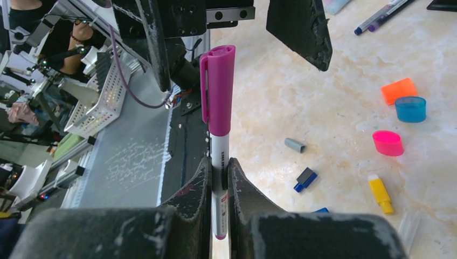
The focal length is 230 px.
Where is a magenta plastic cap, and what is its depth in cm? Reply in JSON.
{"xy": [387, 140], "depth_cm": 24.0}
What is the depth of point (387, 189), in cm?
24.5
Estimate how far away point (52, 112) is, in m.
2.99
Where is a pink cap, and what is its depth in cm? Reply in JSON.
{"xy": [217, 59], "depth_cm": 9.1}
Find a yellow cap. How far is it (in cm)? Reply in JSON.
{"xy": [386, 207], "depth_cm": 23.0}
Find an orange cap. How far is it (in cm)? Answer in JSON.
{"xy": [400, 89], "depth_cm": 27.4}
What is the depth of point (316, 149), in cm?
31.7
